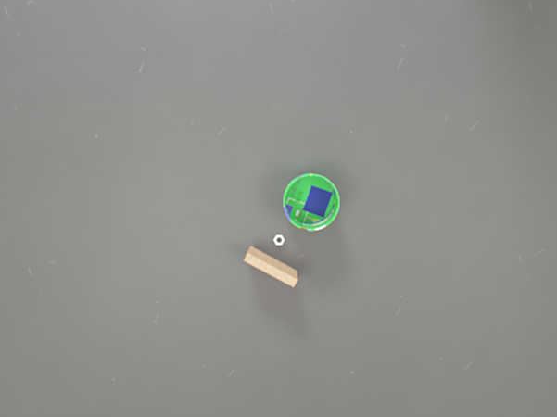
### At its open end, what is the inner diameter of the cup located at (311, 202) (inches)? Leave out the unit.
2.0

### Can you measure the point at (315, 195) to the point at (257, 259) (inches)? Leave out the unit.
3.6

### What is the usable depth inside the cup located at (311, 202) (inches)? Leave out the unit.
1.6

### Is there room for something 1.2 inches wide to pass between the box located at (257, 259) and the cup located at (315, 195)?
Yes.

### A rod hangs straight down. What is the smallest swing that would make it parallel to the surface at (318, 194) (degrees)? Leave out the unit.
90

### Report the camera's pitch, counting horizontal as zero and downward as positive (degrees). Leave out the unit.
84

